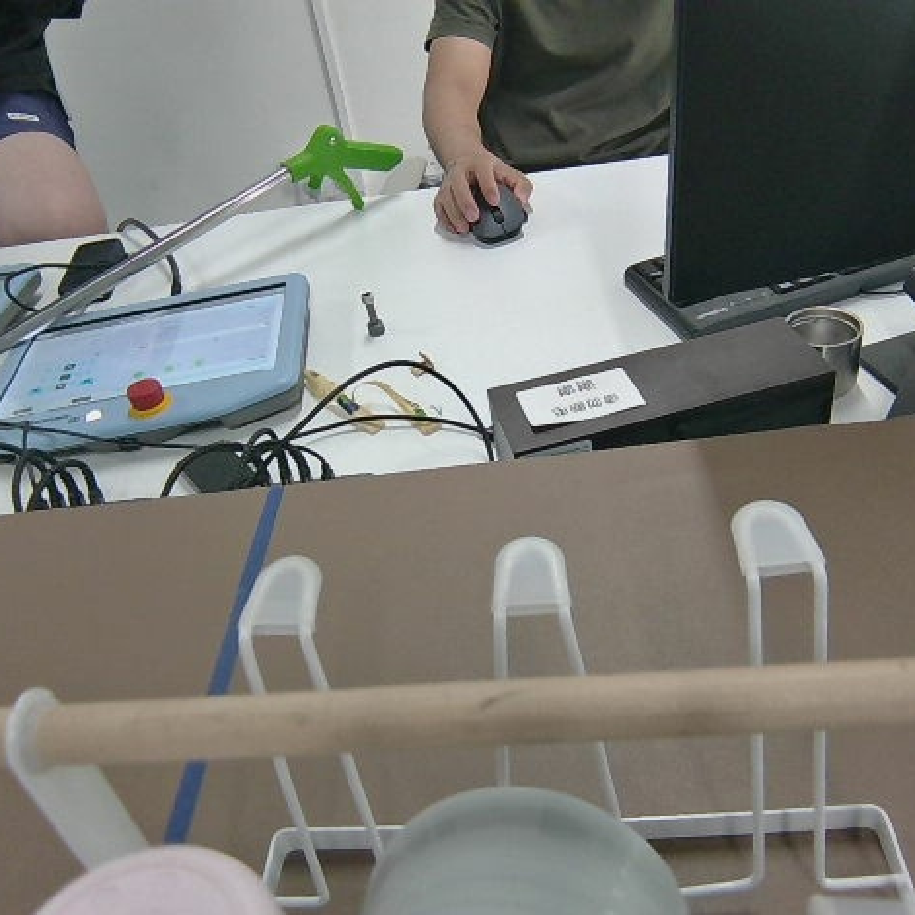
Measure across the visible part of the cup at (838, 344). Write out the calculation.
True size ≈ 6.1 cm
Edges: (816, 309), (856, 373)
Size in the image = sqrt((856 - 816)^2 + (373 - 309)^2) = 75 px
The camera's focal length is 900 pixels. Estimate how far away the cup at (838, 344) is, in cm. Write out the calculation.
Depth = focal length * true size / size in the image = 900 * 6.1 / 75 = 73.2 cm
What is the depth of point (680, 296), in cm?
57.2
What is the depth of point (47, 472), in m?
0.617
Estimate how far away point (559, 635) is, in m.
0.421
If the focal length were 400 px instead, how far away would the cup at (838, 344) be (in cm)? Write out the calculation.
Depth = focal length * true size / size in the image = 400 * 6.1 / 75 = 32.5 cm
